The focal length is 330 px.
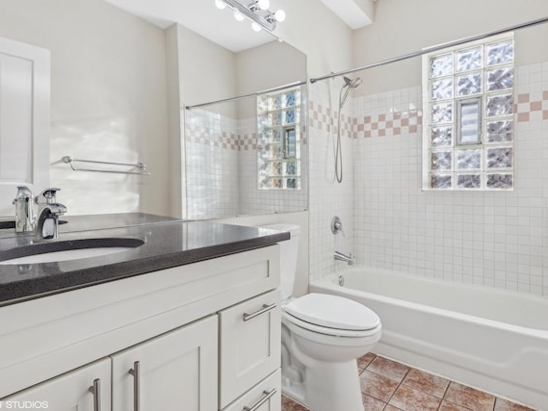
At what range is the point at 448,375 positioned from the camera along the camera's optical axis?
6.06 ft

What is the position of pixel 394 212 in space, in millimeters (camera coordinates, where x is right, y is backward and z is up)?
(1006, -2720, -56)

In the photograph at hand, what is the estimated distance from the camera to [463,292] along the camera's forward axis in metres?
2.34

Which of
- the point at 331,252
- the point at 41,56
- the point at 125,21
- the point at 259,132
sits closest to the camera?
the point at 41,56

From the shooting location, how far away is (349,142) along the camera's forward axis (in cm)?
287

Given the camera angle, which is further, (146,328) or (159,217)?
(159,217)

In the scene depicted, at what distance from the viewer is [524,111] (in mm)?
2147

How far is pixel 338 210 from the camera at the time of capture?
107 inches

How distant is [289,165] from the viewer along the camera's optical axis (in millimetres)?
2243

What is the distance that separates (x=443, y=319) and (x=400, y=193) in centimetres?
112

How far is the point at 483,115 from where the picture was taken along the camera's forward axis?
92.4 inches

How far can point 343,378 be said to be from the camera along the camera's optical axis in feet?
5.03

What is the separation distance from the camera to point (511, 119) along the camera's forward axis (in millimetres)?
2231

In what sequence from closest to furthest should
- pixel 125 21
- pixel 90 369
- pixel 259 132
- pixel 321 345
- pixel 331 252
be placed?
1. pixel 90 369
2. pixel 125 21
3. pixel 321 345
4. pixel 259 132
5. pixel 331 252

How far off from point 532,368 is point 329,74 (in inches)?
83.9

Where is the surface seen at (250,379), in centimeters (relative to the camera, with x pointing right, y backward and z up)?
(-7, -100, -53)

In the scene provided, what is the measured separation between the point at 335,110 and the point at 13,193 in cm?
224

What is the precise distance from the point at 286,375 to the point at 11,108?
5.61 ft

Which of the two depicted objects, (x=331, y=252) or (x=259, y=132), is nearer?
(x=259, y=132)

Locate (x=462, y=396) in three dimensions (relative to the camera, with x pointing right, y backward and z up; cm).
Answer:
(98, -169, -99)

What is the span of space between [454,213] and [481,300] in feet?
2.10

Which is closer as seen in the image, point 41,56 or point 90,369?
point 90,369

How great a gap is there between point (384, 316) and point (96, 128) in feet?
6.15
